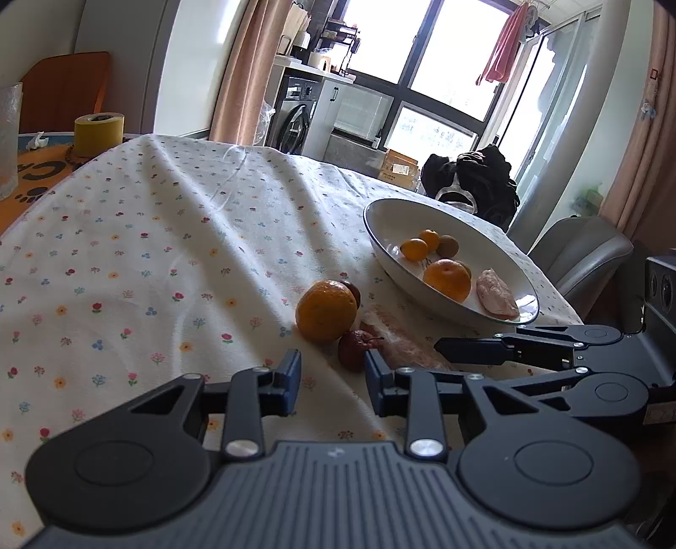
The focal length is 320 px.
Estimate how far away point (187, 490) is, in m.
0.04
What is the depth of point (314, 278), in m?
0.25
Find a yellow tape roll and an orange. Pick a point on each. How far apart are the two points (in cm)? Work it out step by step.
Yellow tape roll: pixel (99, 132), depth ≈ 30.0 cm
Orange: pixel (327, 309), depth ≈ 18.4 cm
Gap in the image plane ≈ 38.3 cm
Depth gap = 30.0 - 18.4 = 11.6 cm
Total distance = √(gap in the image plane² + depth gap²) = √(38.3² + 11.6²) = 40.0 cm
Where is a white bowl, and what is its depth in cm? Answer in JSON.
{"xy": [393, 221], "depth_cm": 34.1}
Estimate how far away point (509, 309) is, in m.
0.27
